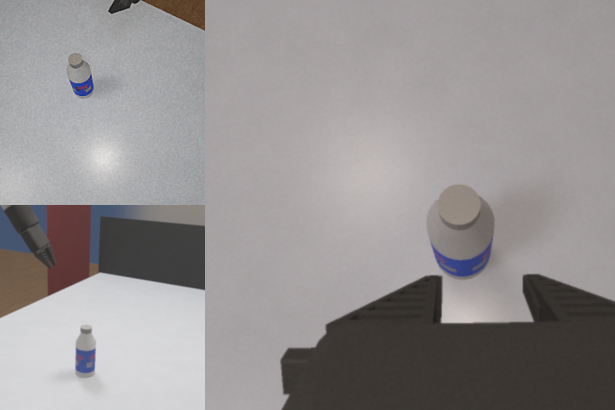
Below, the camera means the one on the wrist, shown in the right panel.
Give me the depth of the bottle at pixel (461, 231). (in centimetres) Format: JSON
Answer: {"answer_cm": 33.8}
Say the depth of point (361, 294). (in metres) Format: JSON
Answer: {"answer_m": 0.451}
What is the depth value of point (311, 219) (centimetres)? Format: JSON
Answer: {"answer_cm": 48.3}
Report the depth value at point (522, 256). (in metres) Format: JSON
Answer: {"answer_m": 0.444}
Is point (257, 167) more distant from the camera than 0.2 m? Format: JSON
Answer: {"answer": true}
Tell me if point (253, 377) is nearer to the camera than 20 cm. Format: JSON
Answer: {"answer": false}
